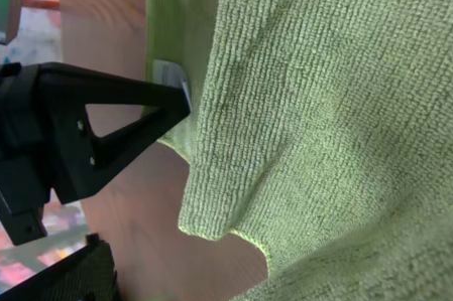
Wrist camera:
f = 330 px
> Gripper-to-tag alignment offset, please.
51 mm to the left, then 26 mm up
> the depth at the green fabric at x=376, y=140?
About 101 mm
> left or right for the green fabric at x=376, y=140
Right
> Point the gripper at the green fabric at x=376, y=140: going by the camera picture, up or down?
Up
> Estimate how much forward motion is left before the fingertips draw even with the tag.
About 127 mm
